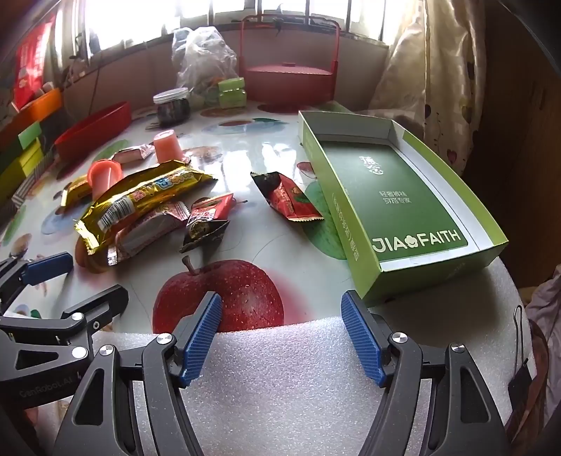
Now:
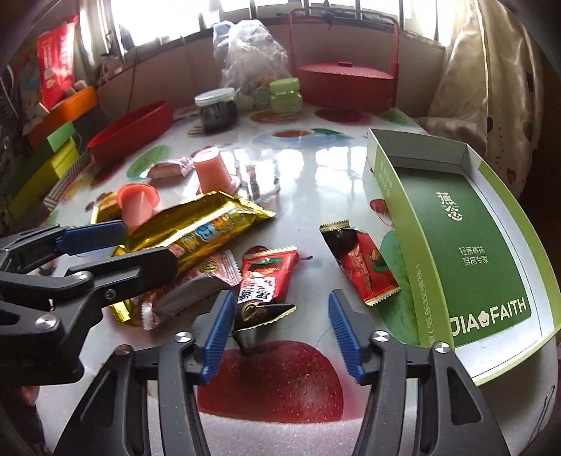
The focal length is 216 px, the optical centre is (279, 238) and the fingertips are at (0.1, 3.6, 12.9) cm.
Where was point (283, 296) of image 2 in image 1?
[221, 217]
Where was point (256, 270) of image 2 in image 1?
[202, 209]
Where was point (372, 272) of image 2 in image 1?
[294, 201]
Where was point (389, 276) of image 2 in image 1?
[311, 208]
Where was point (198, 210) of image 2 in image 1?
[156, 173]
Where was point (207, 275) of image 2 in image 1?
[162, 213]
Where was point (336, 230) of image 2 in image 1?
[264, 174]
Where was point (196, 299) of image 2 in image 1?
[154, 236]
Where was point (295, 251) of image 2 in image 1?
[232, 194]
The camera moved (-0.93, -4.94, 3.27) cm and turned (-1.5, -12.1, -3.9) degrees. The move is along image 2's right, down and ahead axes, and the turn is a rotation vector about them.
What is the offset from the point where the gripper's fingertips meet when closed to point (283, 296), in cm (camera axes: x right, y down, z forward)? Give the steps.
In image 1: (221, 217)
Lens distortion: small
Without the rotation = (221, 217) rotated by (1.5, 12.1, 3.9) degrees = (269, 210)
Shift in y = 210 − 296 = -86 px
Pixels from centre = 210 − 238 = -28 px
Depth = (focal length × move down − pixels from centre × move ahead) / shift = (216 × (-4.94) − (-28) × 3.27) / (-86) = (-1067.04 − (-91.56)) / (-86) = -975.48 / (-86) = 11.3 cm
Right of the camera = (x − centre x) × depth / focal length = (283 − 279) × 11.3 / 216 = 0.2 cm
Down from the camera = (y − centre y) × depth / focal length = (296 − 238) × 11.3 / 216 = 3.0 cm
Offset = (right, down, depth) − fingertips = (0.2, 3.0, 11.3) − (0.1, 3.6, 12.9) = (0.1, -0.6, -1.6) cm
Between the fingers? yes
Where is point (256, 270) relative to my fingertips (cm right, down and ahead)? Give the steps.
In image 1: (202, 209)
Lens distortion: small
Without the rotation = (202, 209) rotated by (1.5, 12.1, 3.9) degrees = (252, 201)
Shift in y = 201 − 270 = -69 px
Pixels from centre = 201 − 238 = -37 px
Depth = (focal length × move down − pixels from centre × move ahead) / shift = (216 × (-4.94) − (-37) × 3.27) / (-69) = (-1067.04 − (-120.99)) / (-69) = -946.05 / (-69) = 13.7 cm
Right of the camera = (x − centre x) × depth / focal length = (256 − 279) × 13.7 / 216 = -1.5 cm
Down from the camera = (y − centre y) × depth / focal length = (270 − 238) × 13.7 / 216 = 2.0 cm
Offset = (right, down, depth) − fingertips = (-1.5, 2.0, 13.7) − (0.1, 3.6, 12.9) = (-1.6, -1.6, 0.8) cm
Between the fingers? maybe
